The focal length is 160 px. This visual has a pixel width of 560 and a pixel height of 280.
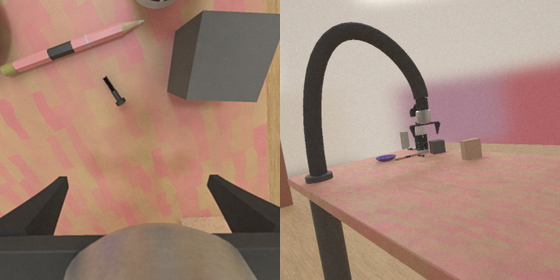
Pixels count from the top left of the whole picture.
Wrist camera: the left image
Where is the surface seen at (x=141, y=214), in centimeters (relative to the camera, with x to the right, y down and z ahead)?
(0.1, 11.0, 23.2)

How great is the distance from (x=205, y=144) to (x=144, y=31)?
13.8 cm

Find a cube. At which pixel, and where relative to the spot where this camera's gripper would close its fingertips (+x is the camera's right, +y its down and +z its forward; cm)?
[224,55], offset (5.6, -8.1, 0.9)

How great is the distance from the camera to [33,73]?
14.3 cm

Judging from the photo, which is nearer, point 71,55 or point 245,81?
point 245,81

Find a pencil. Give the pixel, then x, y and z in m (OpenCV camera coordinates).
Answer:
(68, 48), at (-0.063, -0.080, 0.131)

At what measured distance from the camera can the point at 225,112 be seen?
0.183 metres

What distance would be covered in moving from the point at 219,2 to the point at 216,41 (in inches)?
2.67

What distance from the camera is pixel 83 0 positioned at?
12.7 cm

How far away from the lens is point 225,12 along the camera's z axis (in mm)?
100

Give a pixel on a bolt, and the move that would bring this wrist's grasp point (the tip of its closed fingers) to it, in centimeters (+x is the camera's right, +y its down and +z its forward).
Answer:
(114, 92), offset (-2.4, -7.3, 5.2)

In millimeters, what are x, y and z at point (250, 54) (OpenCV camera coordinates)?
(71, -56, 112)

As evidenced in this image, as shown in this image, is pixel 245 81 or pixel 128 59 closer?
pixel 245 81

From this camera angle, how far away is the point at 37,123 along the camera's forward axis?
162mm

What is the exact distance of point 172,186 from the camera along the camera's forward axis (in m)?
0.217

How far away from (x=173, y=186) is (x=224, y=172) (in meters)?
0.068

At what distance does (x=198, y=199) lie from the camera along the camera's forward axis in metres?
0.231

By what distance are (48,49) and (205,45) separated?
0.414 ft

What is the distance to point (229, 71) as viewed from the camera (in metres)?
0.114
